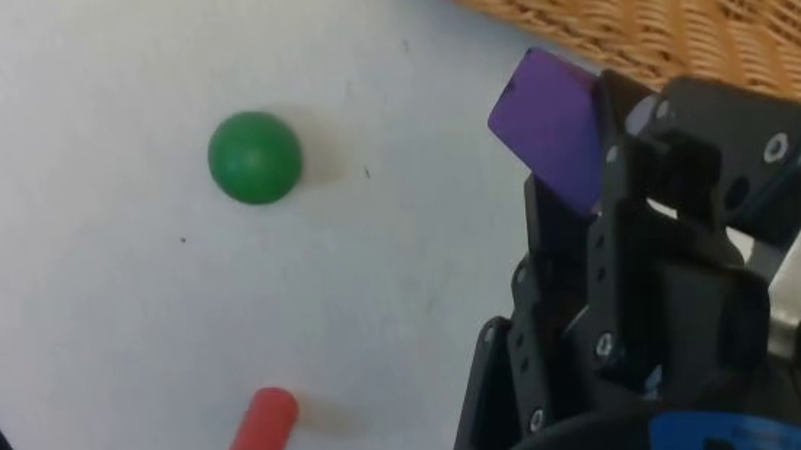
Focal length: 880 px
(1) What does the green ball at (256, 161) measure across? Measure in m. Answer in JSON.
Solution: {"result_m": 0.042}
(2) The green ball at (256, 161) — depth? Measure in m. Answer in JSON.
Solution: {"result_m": 0.408}
